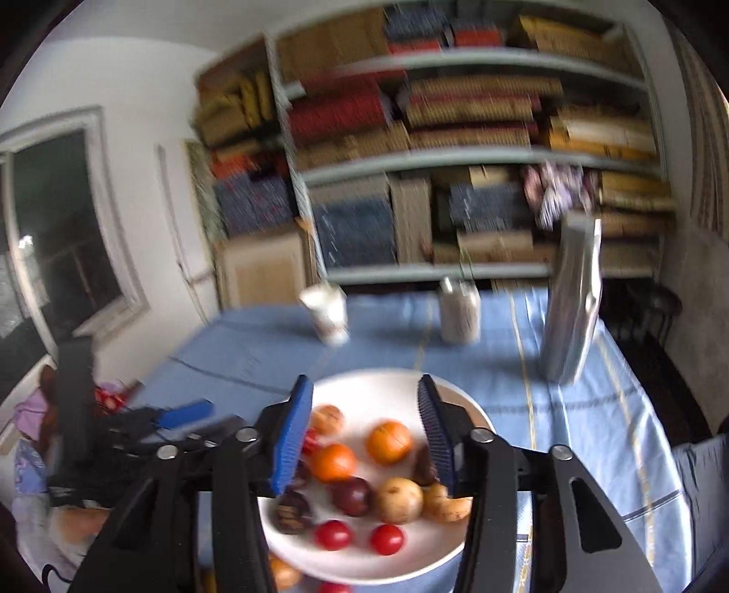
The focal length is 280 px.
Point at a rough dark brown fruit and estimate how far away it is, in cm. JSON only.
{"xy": [353, 495], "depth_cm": 20.4}
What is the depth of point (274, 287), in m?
1.399
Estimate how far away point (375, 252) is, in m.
1.356
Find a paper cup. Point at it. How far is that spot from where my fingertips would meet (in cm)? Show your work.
Where the fingertips would meet: at (368, 388), depth ≈ 12.9 cm
Paper cup: at (325, 301), depth ≈ 47.3 cm
Forward = object depth - fingertip depth = 47.3 - 12.9 = 34.4 cm
Right of the fingertips ≈ -7.1 cm
Down from the fingertips ≈ -5.2 cm
Straight-line distance = √(forward² + right² + down²) = √(34.4² + (-7.1)² + (-5.2)²) = 35.5 cm
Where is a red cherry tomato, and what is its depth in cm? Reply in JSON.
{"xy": [332, 536], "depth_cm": 17.4}
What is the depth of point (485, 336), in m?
0.433
